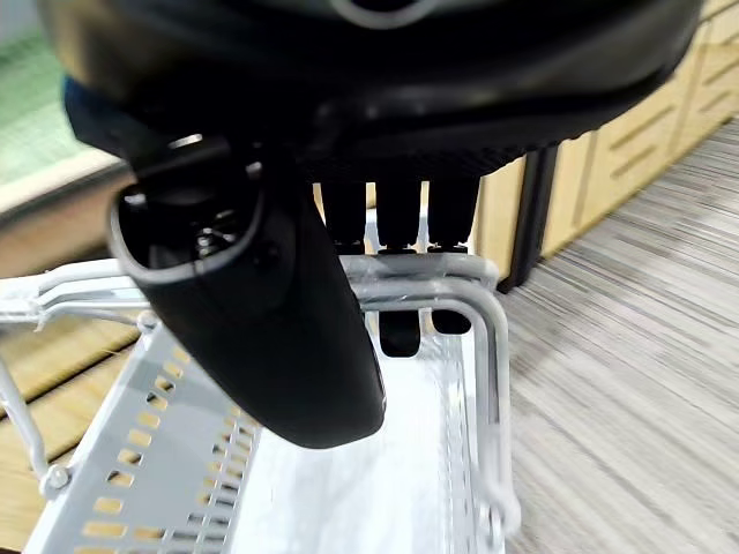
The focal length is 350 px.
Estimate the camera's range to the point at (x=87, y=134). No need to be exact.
6 cm or so.

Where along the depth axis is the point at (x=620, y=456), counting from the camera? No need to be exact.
I'd say 63 cm.

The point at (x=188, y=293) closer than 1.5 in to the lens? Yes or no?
No.

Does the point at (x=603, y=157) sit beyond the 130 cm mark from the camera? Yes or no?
No.

